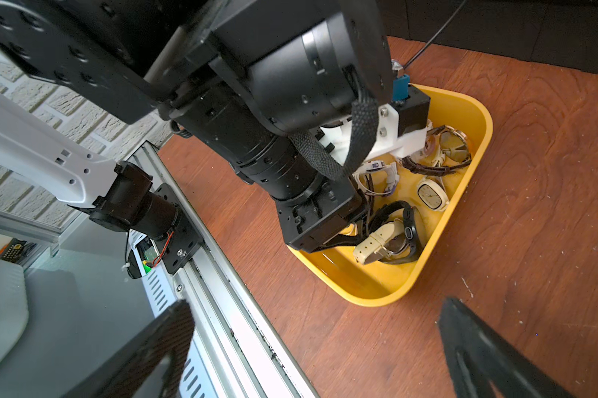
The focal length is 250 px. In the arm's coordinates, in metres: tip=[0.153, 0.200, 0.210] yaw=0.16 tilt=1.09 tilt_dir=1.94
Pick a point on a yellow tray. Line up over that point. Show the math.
Yellow tray: at (375, 284)
Where the gripper would land: (392, 337)
Error right in the image ≈ -0.012 m
Error up in the image ≈ 0.047 m
Image right, in the arm's axes = (cos(yaw), sin(yaw)) = (cos(0.16), sin(0.16)) = (0.987, 0.159)
Image up, in the arm's axes = (-sin(yaw), cos(yaw)) = (-0.159, 0.987)
Move = error right × image right + error up × image up = -0.012 × (0.987, 0.159) + 0.047 × (-0.159, 0.987) = (-0.019, 0.044) m
Target = tip + move = (0.153, 0.200) + (-0.019, 0.044) = (0.134, 0.244) m
Distance to move = √((-0.019)² + 0.044²) = 0.048 m
Already lined up (within 0.02 m)? 0.048 ≥ 0.02, so no
